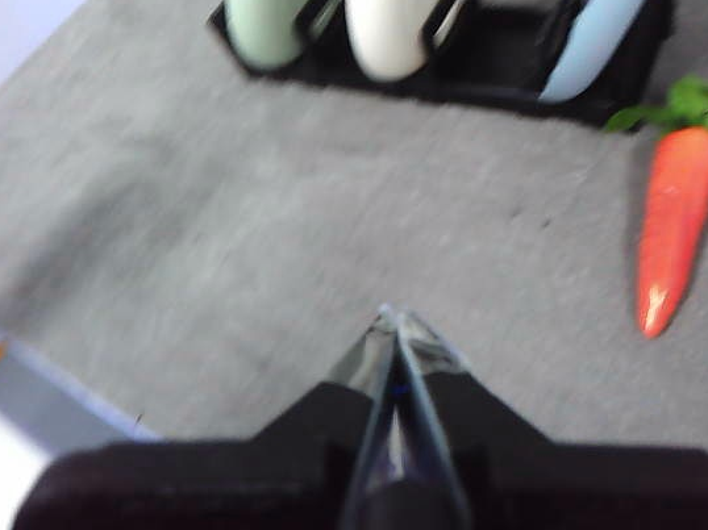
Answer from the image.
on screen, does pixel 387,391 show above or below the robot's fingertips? Pixel 387,391 appears below the robot's fingertips in the photo.
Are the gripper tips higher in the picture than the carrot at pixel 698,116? No.
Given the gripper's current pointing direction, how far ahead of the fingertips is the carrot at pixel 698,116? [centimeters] 28.3 cm forward.
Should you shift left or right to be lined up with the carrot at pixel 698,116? Right, I think.
